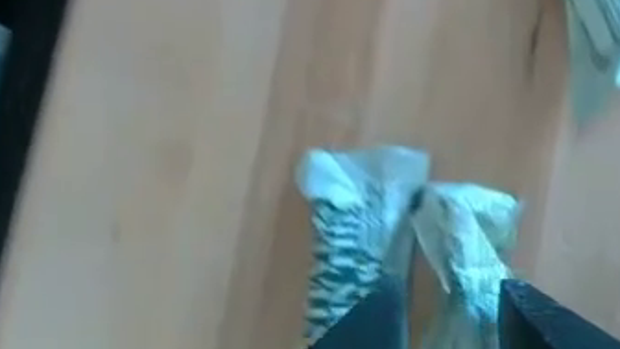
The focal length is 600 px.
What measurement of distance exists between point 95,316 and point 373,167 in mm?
81

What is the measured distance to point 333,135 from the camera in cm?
14.3

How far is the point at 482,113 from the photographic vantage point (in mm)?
130

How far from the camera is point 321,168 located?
138 mm

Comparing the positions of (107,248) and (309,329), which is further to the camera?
(107,248)

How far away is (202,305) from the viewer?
14.7cm

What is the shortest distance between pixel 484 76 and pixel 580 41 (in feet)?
0.07

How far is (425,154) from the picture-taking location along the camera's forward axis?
0.432 ft

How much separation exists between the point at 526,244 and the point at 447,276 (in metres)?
0.02

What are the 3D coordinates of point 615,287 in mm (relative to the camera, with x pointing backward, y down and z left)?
(-110, 22, -60)

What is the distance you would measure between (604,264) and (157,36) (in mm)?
127

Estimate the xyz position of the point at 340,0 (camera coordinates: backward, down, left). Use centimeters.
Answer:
(-15.1, -4.2, -0.8)

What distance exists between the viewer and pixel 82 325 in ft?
0.52

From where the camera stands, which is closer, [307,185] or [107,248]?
[307,185]

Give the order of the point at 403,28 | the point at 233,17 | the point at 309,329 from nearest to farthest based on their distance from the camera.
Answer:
the point at 309,329, the point at 403,28, the point at 233,17

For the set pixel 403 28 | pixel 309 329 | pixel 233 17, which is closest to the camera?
pixel 309 329

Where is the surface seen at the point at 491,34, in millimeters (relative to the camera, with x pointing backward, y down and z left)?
(-133, -32, -41)

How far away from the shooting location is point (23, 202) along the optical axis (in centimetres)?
17.7

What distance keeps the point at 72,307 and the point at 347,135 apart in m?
0.08

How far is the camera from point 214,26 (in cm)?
16.5

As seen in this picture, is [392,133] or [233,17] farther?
[233,17]

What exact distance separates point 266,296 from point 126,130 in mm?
61

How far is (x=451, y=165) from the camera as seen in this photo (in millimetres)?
130
